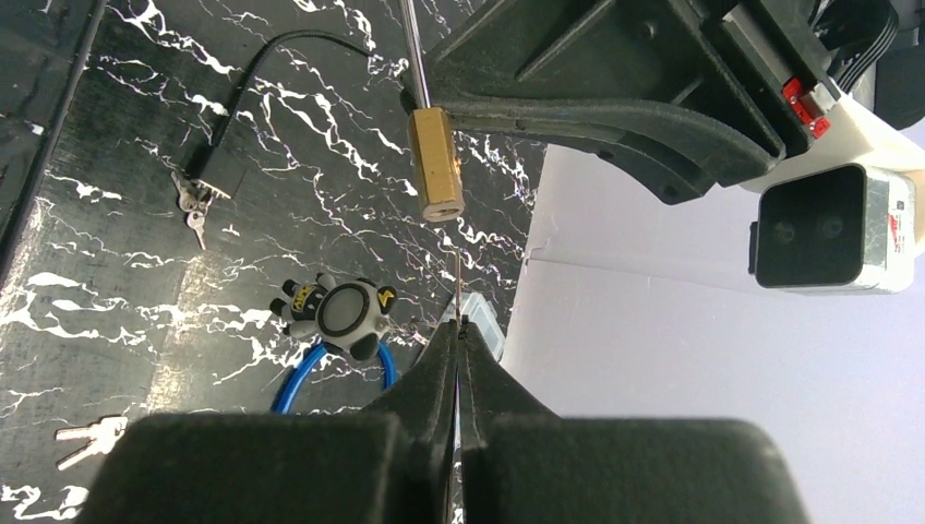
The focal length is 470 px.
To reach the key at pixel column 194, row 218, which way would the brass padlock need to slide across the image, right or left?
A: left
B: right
A
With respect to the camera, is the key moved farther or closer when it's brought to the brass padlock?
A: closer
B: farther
A
